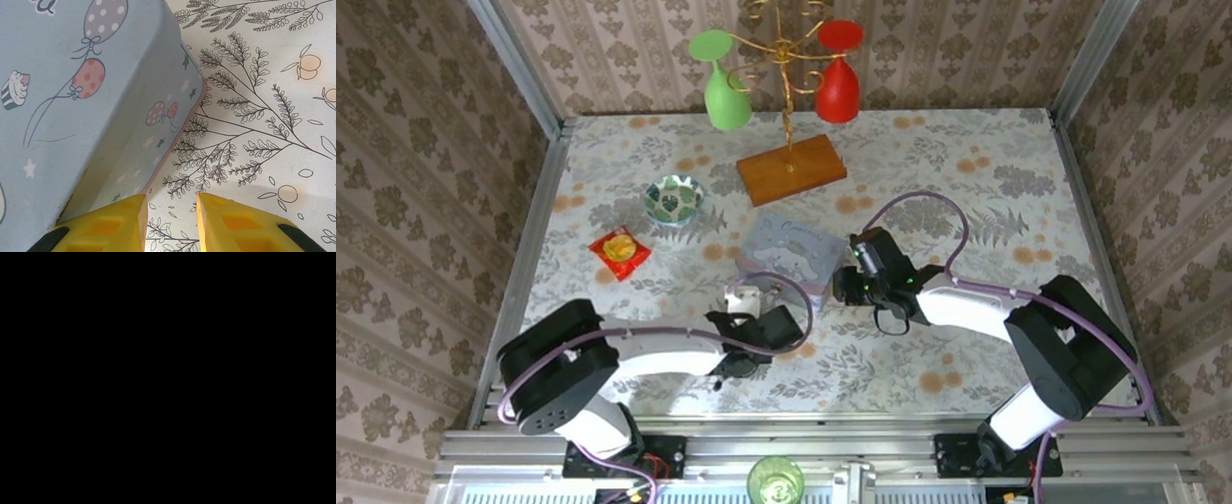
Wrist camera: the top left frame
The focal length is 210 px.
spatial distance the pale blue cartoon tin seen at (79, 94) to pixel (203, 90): 7.3cm.
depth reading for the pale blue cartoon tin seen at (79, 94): 6.4cm.
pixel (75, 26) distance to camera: 6.7cm.
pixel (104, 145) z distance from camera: 6.5cm.
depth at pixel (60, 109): 6.6cm.
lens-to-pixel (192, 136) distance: 12.6cm.
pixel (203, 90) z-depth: 11.8cm.
